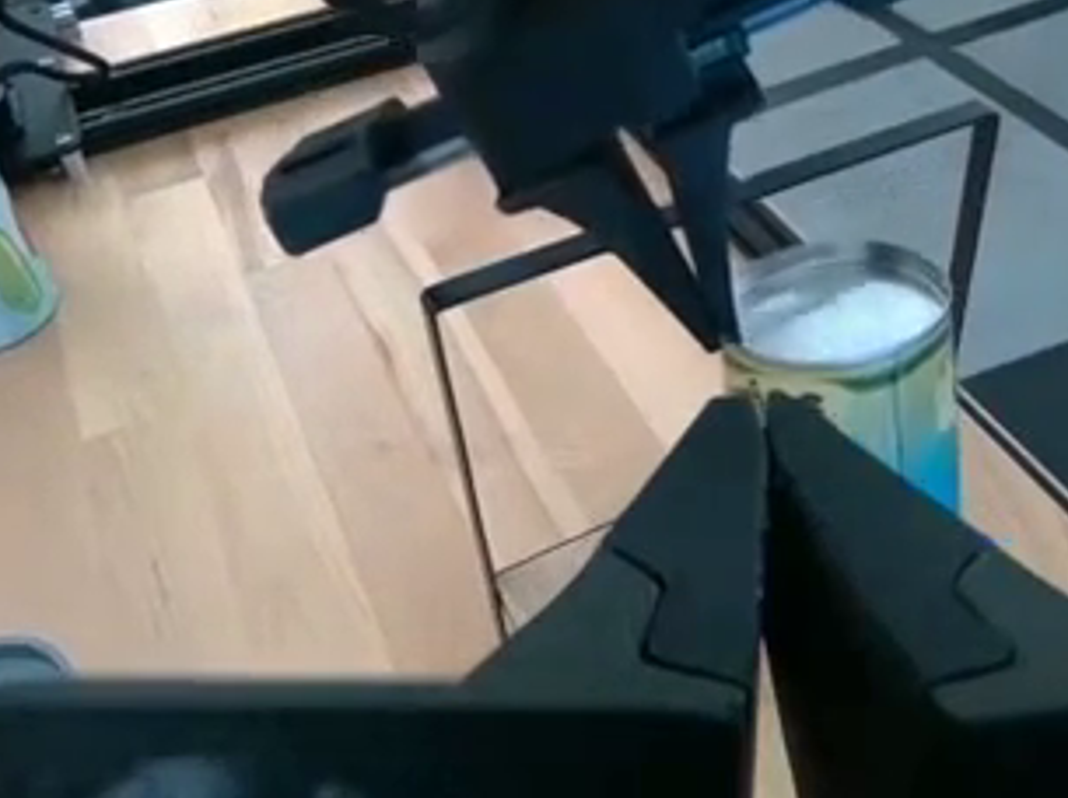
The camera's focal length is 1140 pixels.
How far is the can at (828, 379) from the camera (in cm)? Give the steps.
Real size ≈ 6.2 cm
Edge pixels: (730, 379), (954, 379)
Size in pixels = 954 - 730 = 224 px
Distance from the camera = focal length × real size / size in pixels = 1140 × 6.2 / 224 = 31.6 cm
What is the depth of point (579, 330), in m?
0.567
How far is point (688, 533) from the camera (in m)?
0.076
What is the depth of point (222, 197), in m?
0.668
